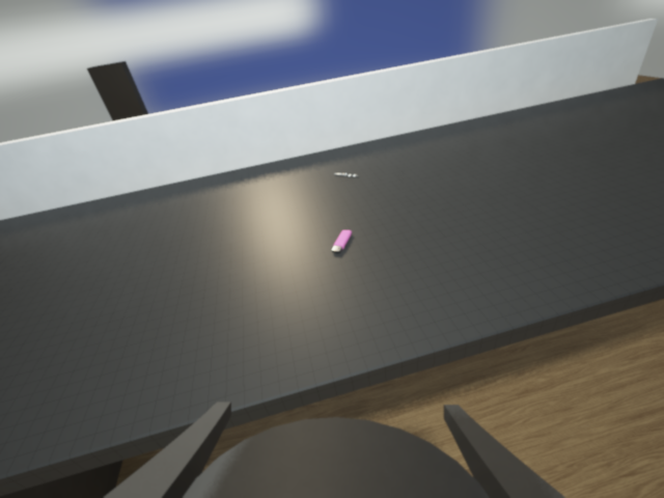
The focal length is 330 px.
Depth reading at the point at (630, 127)? Measure in centimeters. Just the number. 72.7
What's the 3D distance the point at (32, 494) to the plug seen at (341, 241)? Measure in centimeters. Just the number. 100.1
How far from the camera would you say the point at (474, 265) is? Measure in centimeters. Just the number. 43.8
What's the range from the camera to the plug seen at (341, 241)? Measure in centimeters. Just the number. 51.0
Work out how far the point at (10, 210) is from the camera's viewpoint. Measure in centimeters. Just the number. 85.5
